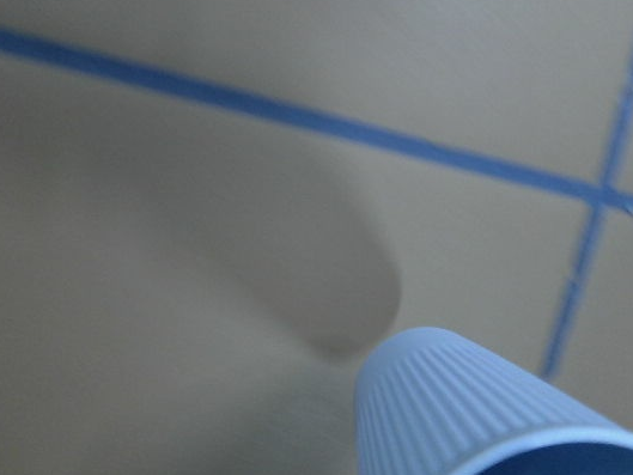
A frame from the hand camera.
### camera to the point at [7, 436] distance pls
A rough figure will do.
Approximately 9 in

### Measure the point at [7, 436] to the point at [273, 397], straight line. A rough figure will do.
Approximately 4 in

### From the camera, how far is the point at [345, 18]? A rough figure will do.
Approximately 10 in

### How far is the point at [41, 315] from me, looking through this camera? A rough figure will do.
Approximately 9 in

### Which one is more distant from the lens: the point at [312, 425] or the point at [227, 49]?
The point at [312, 425]

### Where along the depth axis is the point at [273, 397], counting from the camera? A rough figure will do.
Approximately 10 in

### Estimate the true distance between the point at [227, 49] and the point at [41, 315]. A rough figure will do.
Approximately 5 in

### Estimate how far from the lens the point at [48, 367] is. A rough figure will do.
Approximately 9 in

